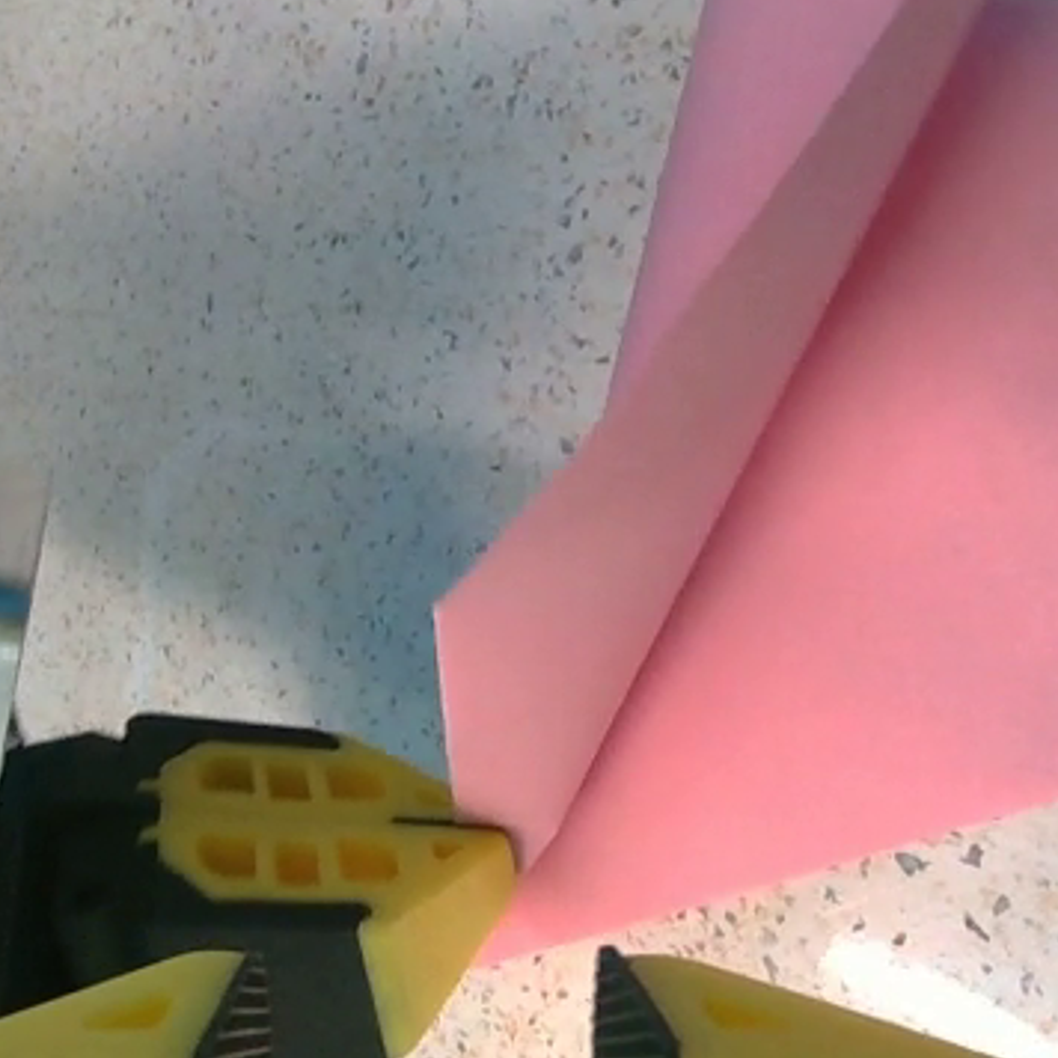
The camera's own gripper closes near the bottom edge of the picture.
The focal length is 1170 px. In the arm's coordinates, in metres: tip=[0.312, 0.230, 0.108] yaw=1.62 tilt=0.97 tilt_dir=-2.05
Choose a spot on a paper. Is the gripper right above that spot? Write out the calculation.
Paper: at (815, 616)
Going straight down, the gripper lands at: (1020, 813)
Offset right in the image ≈ -0.031 m
Offset up in the image ≈ 0.025 m
Image right, in the arm's axes = (cos(yaw), sin(yaw)) = (cos(1.62), sin(1.62)) = (-0.049, 0.999)
Image up, in the arm's axes = (-sin(yaw), cos(yaw)) = (-0.999, -0.049)
Move = offset right · image right + offset up · image up = -0.031 · (-0.049, 0.999) + 0.025 · (-0.999, -0.049) = (-0.023, -0.032) m
Goal = tip + move = (0.312, 0.230) + (-0.023, -0.032) = (0.289, 0.198) m
Distance to move = √((-0.023)² + (-0.032)²) = 0.039 m
Lined up (within 0.02 m)? 0.039 ≥ 0.02, so no
